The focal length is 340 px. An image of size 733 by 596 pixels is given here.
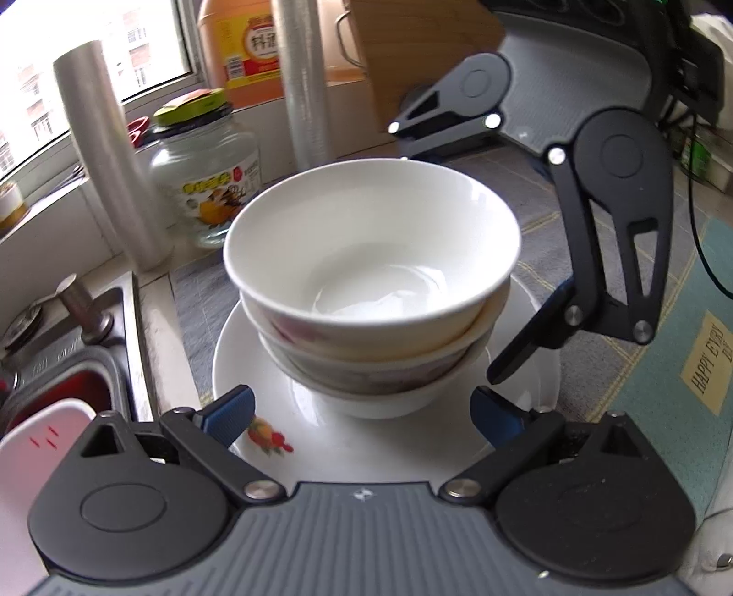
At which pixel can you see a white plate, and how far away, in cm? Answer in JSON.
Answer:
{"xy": [321, 440], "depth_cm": 16.2}

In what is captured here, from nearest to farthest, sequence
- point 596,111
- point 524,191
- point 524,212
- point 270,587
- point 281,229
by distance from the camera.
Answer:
point 270,587
point 596,111
point 281,229
point 524,212
point 524,191

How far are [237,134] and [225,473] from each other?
12.13 inches

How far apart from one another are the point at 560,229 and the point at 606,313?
247mm

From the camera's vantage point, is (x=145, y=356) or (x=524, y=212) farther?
(x=524, y=212)

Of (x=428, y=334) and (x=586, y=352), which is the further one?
(x=586, y=352)

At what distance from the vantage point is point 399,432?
16.2 centimetres

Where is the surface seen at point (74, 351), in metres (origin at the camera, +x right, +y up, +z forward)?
(-0.277, -0.042, 0.238)

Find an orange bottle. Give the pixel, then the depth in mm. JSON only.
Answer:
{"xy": [252, 46], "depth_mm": 298}

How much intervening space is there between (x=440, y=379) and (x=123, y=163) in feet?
1.074

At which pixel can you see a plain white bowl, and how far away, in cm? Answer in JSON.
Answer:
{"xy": [371, 248], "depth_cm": 18.1}

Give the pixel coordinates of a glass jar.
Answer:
[206, 170]

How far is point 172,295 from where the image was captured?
0.903 feet

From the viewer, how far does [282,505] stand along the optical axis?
0.050 meters

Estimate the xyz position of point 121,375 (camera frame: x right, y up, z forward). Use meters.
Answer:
(-0.191, -0.053, 0.216)

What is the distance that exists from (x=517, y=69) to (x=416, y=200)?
0.087m

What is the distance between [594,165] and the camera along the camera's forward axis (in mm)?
96

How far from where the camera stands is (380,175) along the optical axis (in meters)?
0.171

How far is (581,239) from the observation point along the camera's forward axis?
0.331 feet

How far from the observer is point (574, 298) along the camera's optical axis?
4.13 inches

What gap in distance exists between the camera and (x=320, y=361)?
0.102 metres
